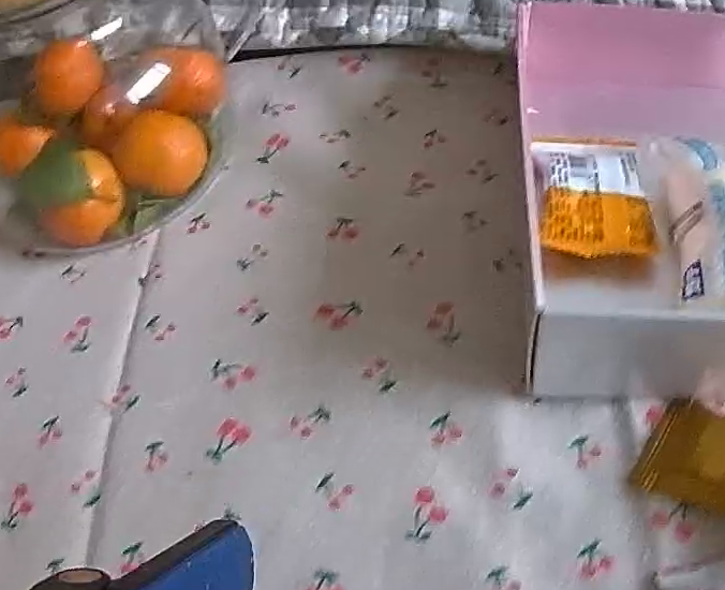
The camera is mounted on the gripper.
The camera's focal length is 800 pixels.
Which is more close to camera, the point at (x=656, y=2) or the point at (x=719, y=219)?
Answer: It's the point at (x=719, y=219).
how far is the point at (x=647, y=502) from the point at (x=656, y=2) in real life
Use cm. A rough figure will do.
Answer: I'd say 26 centimeters.
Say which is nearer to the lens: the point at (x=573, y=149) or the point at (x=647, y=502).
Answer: It looks like the point at (x=647, y=502) is nearer.
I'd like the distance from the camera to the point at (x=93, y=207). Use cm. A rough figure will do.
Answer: 33 centimeters, roughly.
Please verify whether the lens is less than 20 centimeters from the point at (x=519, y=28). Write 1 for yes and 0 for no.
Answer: 0
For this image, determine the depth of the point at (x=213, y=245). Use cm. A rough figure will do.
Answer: Around 34 centimeters.
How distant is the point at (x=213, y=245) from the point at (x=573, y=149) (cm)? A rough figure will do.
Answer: Best guess: 16 centimeters.
